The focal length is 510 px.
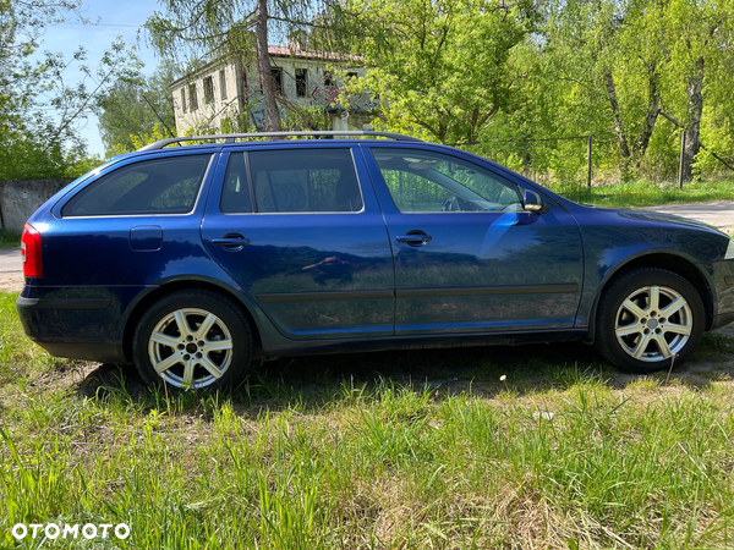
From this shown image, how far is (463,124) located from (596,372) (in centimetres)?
1438

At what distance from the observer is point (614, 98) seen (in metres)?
23.2

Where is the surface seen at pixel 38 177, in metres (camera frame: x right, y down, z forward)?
(-9.44, -2.80, 14.77)

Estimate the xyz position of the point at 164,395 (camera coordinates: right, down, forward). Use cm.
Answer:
(-130, 77, 330)

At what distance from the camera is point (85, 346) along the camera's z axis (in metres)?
3.27

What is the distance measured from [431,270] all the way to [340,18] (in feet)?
19.6

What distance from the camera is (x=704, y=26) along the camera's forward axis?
18250mm

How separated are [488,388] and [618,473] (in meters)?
1.39

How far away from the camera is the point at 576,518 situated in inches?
75.5

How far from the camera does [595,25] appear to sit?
20594 millimetres

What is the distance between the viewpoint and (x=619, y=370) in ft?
11.9

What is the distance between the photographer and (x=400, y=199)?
344 centimetres

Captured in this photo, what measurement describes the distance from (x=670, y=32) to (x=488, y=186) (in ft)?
64.8

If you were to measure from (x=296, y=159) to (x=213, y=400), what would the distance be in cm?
168

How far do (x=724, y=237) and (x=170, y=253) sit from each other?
3787 mm

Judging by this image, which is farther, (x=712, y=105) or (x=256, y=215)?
(x=712, y=105)

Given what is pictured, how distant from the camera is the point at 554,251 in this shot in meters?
3.41

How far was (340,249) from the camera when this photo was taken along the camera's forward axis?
3268 mm

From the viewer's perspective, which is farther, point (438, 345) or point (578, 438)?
point (438, 345)

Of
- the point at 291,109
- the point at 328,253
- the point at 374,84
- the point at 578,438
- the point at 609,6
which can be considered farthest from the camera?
the point at 609,6

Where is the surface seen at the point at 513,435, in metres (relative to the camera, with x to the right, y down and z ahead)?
(0.69, 0.75, 2.41)

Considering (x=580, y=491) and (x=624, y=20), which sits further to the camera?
(x=624, y=20)

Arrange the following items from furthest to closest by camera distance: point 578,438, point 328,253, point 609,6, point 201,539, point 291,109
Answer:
1. point 609,6
2. point 291,109
3. point 328,253
4. point 578,438
5. point 201,539
